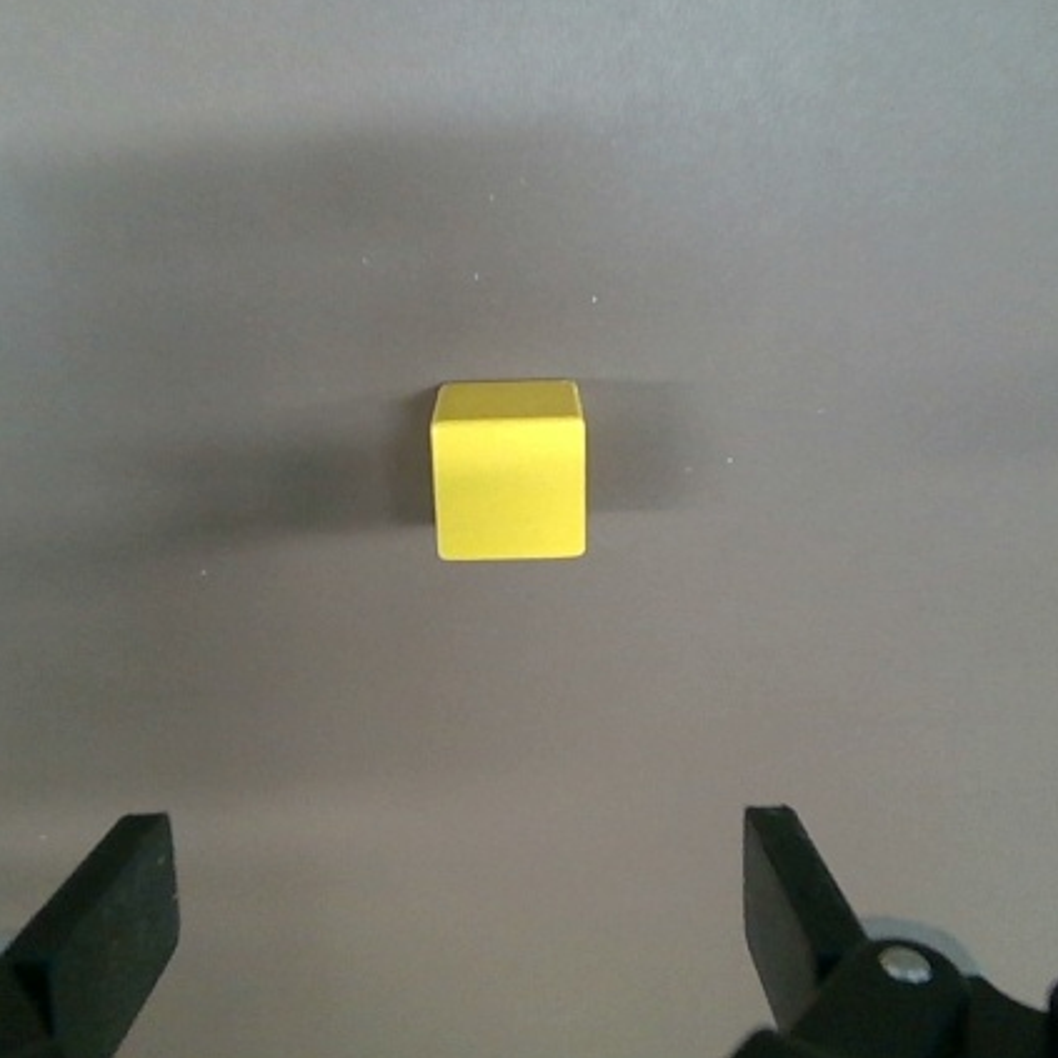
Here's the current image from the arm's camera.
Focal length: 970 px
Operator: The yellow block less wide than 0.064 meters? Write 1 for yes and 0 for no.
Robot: 1
